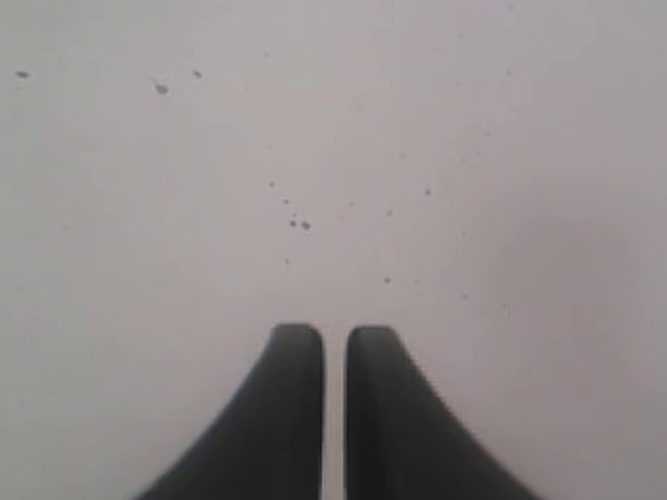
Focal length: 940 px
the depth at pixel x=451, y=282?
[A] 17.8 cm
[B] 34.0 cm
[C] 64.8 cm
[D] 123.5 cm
[C]

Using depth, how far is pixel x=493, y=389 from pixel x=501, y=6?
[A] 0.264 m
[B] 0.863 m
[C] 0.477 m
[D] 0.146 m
[A]

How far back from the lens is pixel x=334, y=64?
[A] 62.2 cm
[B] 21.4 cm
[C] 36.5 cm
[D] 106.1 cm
[A]

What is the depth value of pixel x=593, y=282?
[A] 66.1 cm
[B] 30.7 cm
[A]

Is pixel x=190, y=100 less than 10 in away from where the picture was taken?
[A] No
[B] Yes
[A]

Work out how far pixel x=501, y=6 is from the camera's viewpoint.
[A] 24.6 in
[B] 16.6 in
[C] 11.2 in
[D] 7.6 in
[A]

